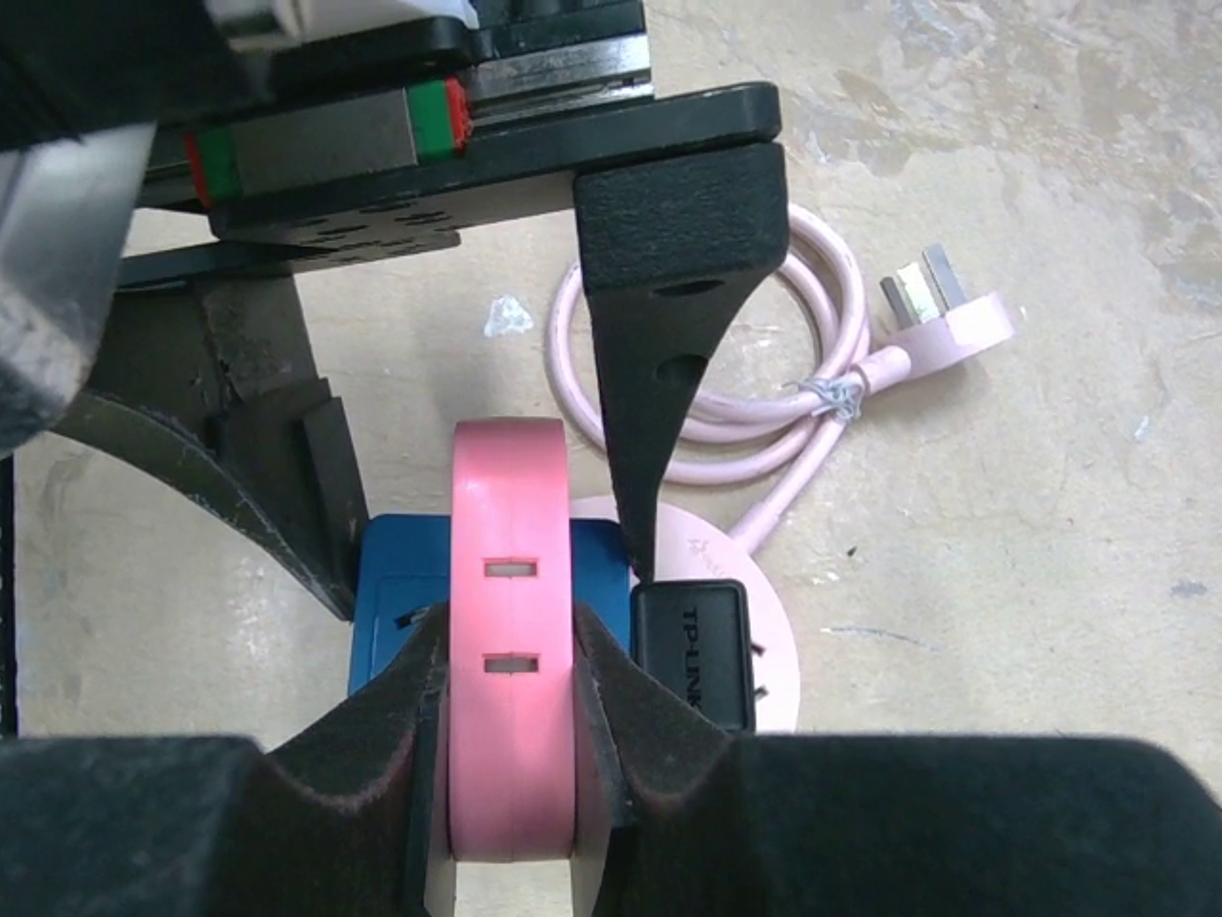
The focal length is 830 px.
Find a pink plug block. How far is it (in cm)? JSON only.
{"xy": [510, 740], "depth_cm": 10.5}
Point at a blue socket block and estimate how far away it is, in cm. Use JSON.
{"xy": [403, 583], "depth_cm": 17.6}
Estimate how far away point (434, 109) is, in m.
0.083
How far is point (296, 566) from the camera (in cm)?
16.9
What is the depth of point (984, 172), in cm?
30.0
